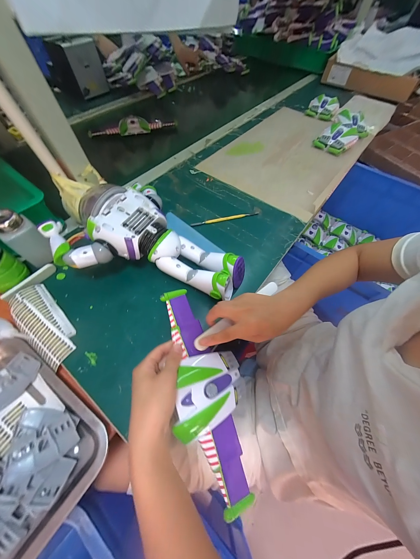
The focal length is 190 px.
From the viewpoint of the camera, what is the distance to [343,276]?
32.6cm

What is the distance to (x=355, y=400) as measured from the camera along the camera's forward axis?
19.5 cm

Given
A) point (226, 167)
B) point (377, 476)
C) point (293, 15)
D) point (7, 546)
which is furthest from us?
point (293, 15)

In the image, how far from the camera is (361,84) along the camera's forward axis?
852 millimetres

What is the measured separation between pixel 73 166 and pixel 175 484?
0.504 m

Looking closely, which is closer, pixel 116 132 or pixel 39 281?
pixel 39 281

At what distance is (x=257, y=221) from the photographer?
1.525 ft

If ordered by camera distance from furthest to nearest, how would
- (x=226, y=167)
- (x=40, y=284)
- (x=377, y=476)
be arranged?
(x=226, y=167) → (x=40, y=284) → (x=377, y=476)

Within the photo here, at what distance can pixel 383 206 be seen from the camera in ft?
2.379

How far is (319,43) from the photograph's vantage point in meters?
0.932

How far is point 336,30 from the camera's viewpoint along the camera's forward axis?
996 mm

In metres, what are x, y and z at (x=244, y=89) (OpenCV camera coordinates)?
(0.192, -1.050, 1.072)

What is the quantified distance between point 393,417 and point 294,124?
88.0 centimetres

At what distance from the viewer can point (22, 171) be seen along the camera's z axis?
0.645m

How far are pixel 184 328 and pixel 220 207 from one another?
0.326m

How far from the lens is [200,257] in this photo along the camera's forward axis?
14.64 inches

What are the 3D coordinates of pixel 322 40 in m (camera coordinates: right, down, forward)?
(0.540, -1.146, 0.931)

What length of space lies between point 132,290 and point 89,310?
7.7cm

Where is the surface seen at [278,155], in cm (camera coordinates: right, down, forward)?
(21.0, -38.2, 60.0)

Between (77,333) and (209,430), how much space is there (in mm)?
249

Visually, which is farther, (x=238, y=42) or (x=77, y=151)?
(x=238, y=42)

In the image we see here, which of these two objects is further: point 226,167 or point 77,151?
point 226,167

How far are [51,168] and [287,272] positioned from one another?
55.8cm
